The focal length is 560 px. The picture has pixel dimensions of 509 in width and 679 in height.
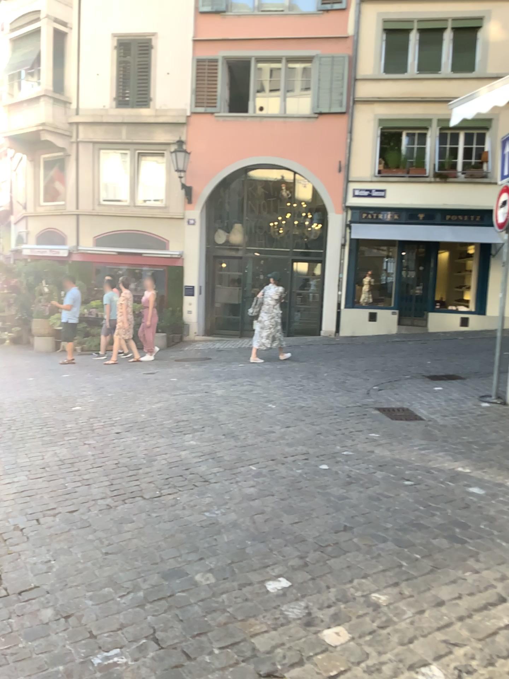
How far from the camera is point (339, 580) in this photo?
98.6 inches

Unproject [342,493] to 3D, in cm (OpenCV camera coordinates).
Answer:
(58, 105, 364)

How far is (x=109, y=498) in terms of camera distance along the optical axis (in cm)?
360

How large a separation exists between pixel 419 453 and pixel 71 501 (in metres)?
2.68

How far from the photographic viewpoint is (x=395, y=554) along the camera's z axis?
277 centimetres

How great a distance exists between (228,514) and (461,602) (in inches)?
55.8

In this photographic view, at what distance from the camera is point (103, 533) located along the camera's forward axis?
3082 millimetres

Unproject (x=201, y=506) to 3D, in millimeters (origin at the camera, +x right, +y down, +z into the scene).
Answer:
(-320, 1074, 3443)

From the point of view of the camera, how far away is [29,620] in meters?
2.26

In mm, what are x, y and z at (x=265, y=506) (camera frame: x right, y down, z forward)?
(71, 1065, 3416)

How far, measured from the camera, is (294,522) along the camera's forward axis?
3.17 meters

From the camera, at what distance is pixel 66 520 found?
3.28 m

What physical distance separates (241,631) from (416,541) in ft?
3.89

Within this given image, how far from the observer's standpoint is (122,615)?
227 centimetres

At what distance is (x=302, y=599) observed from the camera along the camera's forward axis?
7.71 feet
